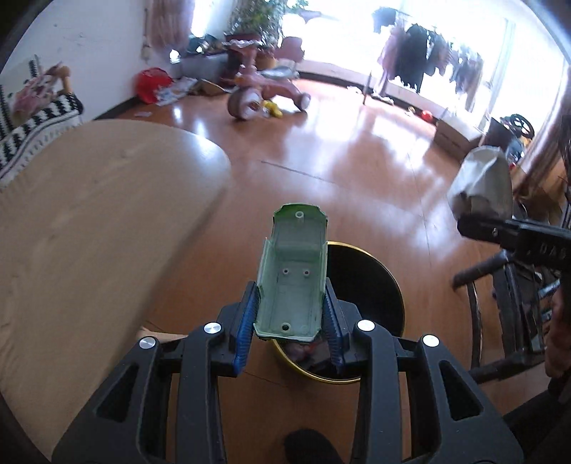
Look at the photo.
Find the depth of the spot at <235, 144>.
The z-distance from the camera to the spot at <235, 144> is 1.049 m.
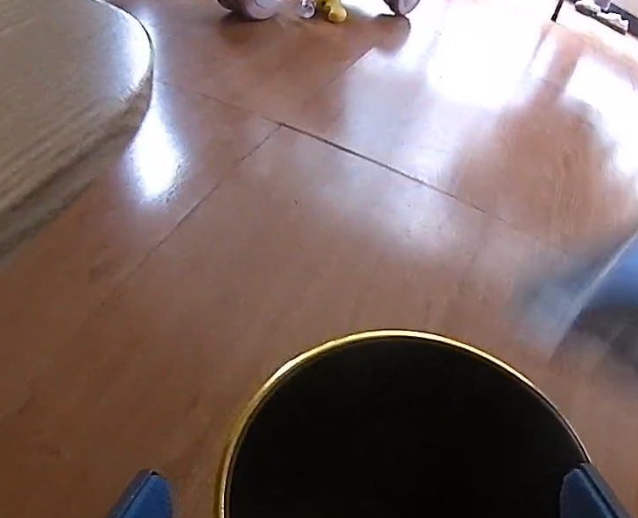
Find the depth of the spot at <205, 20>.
The z-distance from the camera to the spot at <205, 20> is 1.255 m.
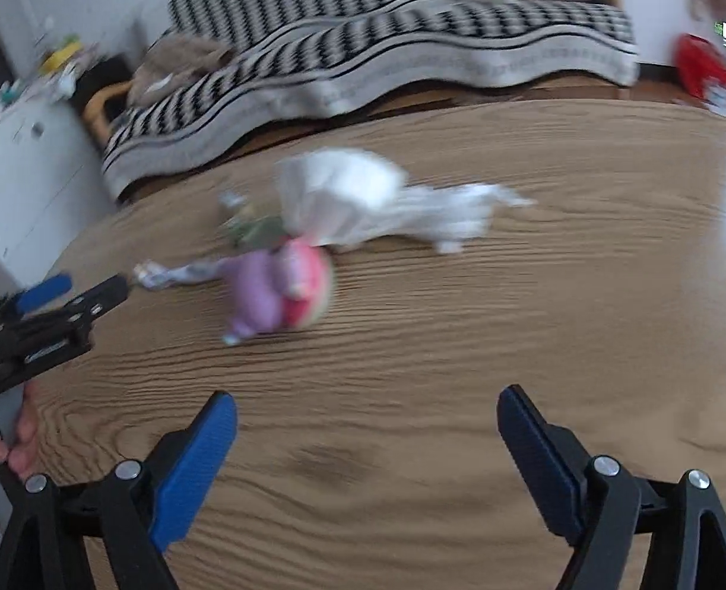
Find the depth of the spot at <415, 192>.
The z-distance from the camera to the spot at <415, 192> is 0.247 m.
